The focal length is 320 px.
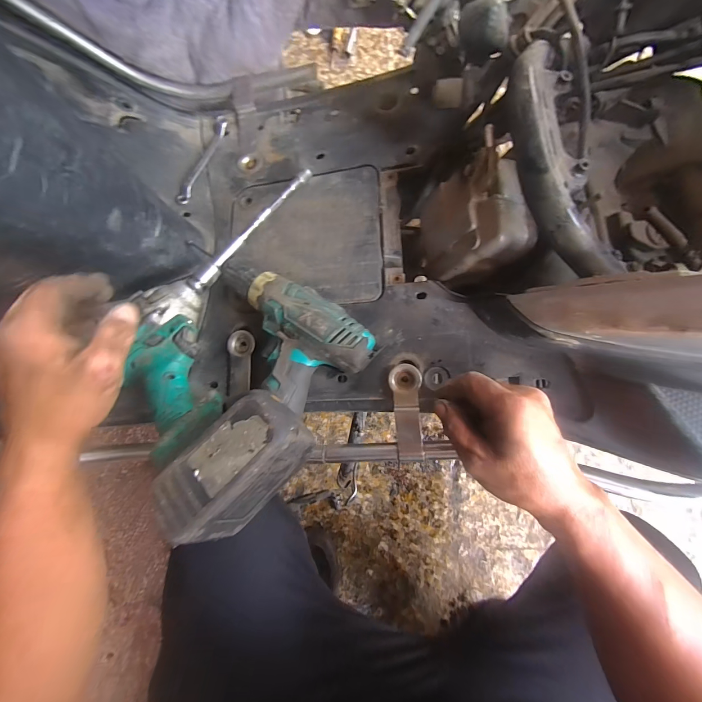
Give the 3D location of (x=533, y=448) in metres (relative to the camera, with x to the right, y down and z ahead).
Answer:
(0.128, 0.069, 0.225)

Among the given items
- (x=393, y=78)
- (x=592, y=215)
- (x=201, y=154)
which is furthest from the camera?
(x=201, y=154)

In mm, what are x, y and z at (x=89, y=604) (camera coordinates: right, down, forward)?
(-208, 201, 254)

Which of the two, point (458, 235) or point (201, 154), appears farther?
point (201, 154)

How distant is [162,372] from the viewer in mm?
302

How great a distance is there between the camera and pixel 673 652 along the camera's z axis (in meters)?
0.20

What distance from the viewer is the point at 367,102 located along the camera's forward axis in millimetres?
409

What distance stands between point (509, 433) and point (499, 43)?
0.34 meters

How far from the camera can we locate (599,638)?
0.24 m

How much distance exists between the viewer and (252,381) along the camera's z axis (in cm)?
37.1

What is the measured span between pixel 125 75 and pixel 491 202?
1.644ft

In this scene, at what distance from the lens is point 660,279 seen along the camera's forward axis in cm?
20.4

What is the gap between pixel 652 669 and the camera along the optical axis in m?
0.20

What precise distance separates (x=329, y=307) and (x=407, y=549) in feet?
1.79

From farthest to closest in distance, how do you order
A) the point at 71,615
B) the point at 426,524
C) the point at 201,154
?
the point at 426,524 → the point at 201,154 → the point at 71,615

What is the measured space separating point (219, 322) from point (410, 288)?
0.767ft

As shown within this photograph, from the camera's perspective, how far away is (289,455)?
24.9cm

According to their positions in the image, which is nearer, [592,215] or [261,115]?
[592,215]

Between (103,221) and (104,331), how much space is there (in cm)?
13.8

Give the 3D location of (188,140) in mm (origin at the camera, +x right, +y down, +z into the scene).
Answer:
(-226, -293, 445)

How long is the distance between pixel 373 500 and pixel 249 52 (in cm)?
73.8

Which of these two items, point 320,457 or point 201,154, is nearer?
point 320,457

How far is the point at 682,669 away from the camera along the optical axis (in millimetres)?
193
